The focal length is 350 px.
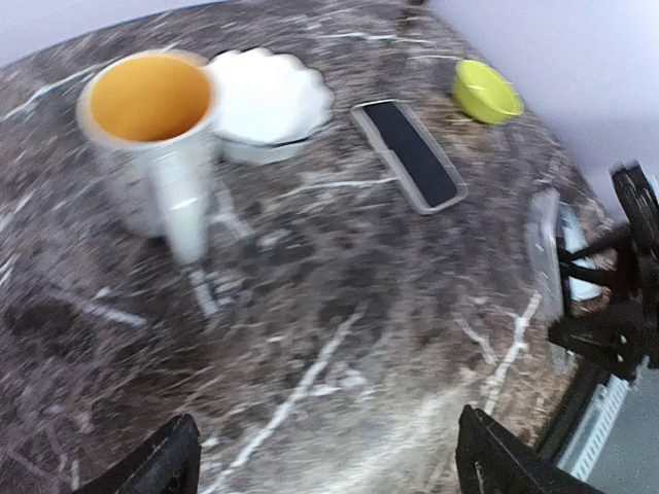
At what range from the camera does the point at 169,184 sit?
175mm

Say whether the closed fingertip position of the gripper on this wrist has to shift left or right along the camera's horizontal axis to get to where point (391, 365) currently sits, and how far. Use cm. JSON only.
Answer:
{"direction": "right", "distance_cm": 5.8}

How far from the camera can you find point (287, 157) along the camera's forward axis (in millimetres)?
331

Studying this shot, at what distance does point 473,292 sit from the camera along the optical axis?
0.345 m

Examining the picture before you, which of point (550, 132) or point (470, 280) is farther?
point (550, 132)

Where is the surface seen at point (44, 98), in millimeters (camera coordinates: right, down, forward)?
(-303, -165, 281)

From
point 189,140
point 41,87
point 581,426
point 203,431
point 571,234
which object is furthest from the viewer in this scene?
point 571,234

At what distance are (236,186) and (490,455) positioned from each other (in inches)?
11.34

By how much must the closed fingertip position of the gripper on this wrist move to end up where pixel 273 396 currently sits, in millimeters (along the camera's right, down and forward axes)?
(-38, 57, 157)

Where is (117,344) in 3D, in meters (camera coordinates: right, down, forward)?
(-0.151, 0.071, 0.227)

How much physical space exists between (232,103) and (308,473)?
1.129 ft

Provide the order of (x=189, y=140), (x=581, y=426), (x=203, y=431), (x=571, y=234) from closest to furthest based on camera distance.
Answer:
(x=189, y=140)
(x=203, y=431)
(x=581, y=426)
(x=571, y=234)

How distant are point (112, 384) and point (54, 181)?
188mm

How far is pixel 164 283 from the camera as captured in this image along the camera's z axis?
257mm

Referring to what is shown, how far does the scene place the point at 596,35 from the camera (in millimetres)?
444

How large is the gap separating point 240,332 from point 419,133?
0.319 metres

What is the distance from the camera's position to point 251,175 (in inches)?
12.55

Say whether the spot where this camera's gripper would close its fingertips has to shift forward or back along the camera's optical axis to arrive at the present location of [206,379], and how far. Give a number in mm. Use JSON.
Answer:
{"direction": "forward", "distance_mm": 147}

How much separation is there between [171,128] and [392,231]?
8.75 inches

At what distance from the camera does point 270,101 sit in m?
0.351

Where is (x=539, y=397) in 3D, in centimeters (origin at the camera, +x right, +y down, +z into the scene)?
(24.4, 16.7, 31.9)

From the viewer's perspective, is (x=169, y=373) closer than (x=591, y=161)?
Yes

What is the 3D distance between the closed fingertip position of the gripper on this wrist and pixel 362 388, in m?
0.191

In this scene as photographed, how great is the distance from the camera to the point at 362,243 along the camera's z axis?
327 mm

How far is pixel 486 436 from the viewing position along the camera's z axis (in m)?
0.073

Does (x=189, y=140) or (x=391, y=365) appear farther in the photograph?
(x=391, y=365)

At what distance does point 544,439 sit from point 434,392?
0.171m
